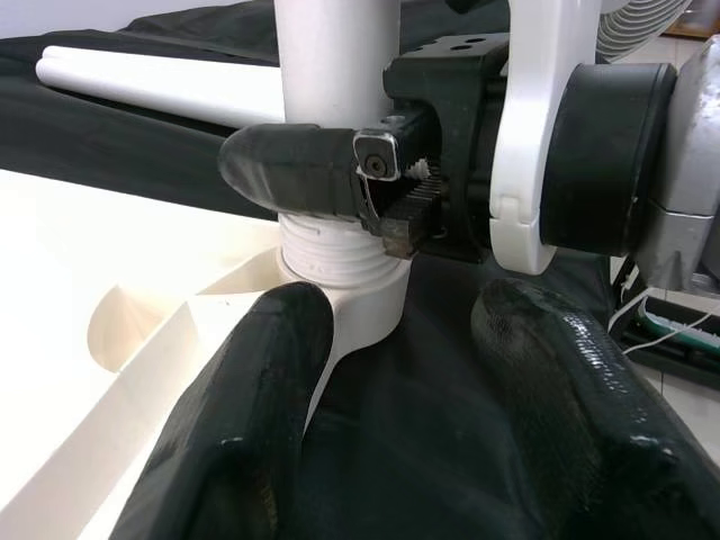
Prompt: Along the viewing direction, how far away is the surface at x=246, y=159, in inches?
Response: roughly 5.5 in

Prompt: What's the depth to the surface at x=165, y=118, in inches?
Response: roughly 13.1 in

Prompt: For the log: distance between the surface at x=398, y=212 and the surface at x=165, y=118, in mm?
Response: roughly 281 mm

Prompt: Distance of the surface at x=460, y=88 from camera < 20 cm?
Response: yes

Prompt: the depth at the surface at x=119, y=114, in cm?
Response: roughly 32.7 cm

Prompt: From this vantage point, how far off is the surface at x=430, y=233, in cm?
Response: roughly 12.2 cm

